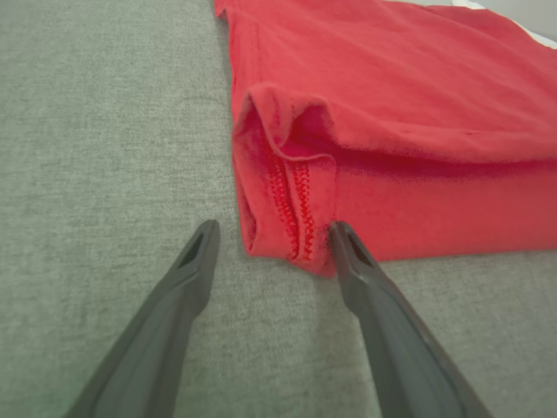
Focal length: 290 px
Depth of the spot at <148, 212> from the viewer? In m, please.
0.097 meters
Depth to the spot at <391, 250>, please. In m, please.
0.110 meters
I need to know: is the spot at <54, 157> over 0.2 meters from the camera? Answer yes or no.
no
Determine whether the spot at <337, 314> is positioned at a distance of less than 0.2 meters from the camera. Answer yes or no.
yes
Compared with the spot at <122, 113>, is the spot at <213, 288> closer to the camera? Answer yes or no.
yes
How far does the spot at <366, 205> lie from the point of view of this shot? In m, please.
0.115 meters
